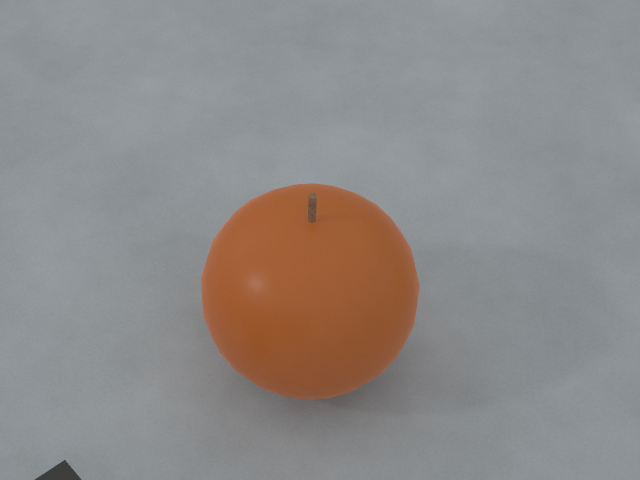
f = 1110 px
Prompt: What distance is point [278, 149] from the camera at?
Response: 0.461 metres.

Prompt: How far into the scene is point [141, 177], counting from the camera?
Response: 0.447 metres.

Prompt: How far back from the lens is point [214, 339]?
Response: 0.354 metres.

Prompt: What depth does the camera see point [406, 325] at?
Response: 0.349 metres.

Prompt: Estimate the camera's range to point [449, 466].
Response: 0.357 metres.

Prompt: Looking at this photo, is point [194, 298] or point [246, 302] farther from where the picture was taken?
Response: Point [194, 298].

